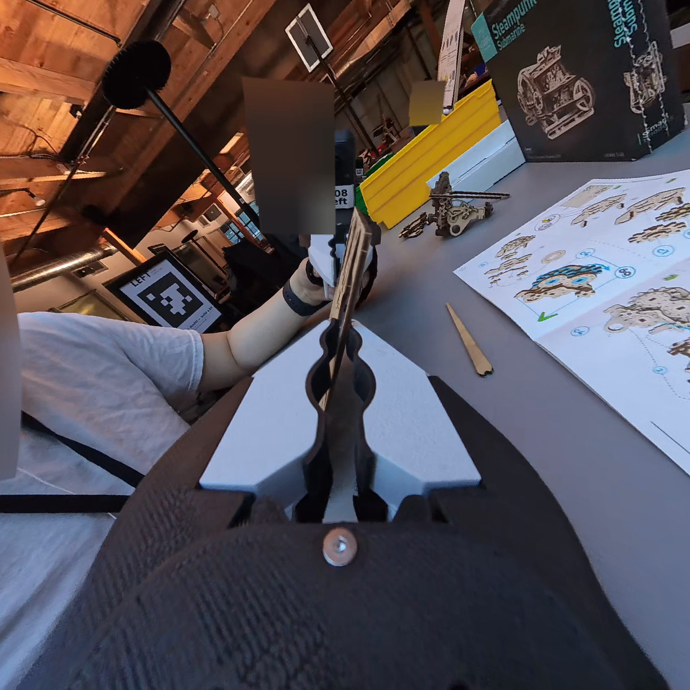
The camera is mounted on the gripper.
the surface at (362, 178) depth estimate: 129 centimetres
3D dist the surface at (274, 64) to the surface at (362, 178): 459 centimetres
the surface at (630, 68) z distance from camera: 21 centimetres
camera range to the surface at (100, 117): 343 centimetres
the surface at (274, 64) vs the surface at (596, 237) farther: The surface at (274, 64)
